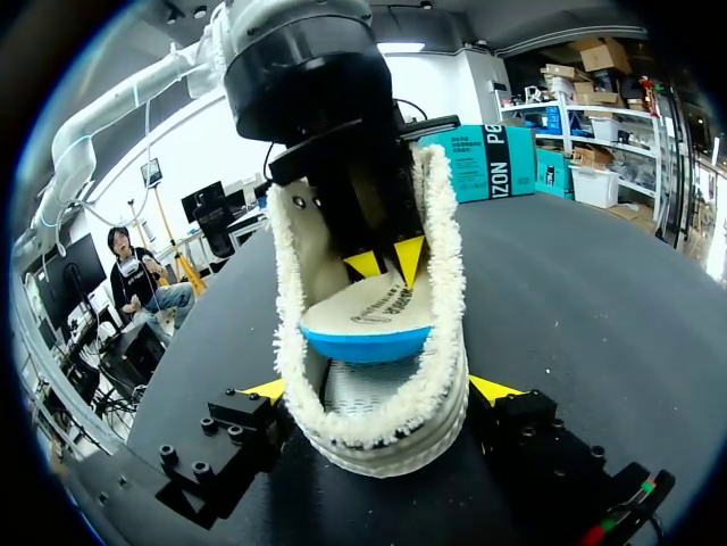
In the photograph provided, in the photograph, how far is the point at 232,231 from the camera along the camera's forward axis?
1.183 meters

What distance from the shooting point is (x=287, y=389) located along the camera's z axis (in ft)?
0.223

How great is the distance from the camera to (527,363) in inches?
4.21

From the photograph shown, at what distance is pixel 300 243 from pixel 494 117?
13.743 ft

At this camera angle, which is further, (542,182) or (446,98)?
(446,98)

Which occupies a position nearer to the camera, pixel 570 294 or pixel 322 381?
pixel 322 381

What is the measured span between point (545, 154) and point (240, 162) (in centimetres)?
344.6

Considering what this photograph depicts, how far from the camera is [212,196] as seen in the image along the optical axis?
2147mm

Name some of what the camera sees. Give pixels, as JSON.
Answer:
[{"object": "insole", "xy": [366, 325]}]

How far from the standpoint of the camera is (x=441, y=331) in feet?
0.231

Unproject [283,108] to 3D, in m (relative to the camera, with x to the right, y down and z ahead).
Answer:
(-0.045, -0.084, 0.081)

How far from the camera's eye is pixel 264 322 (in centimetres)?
19.0

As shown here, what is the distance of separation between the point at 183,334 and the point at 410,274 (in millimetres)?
253

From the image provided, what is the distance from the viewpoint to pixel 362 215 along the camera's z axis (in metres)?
0.146

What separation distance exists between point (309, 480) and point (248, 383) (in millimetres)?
81

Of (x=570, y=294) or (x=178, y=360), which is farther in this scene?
(x=178, y=360)

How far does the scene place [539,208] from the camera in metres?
0.325

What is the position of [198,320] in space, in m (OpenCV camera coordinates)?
(-0.214, 0.036, 0.221)
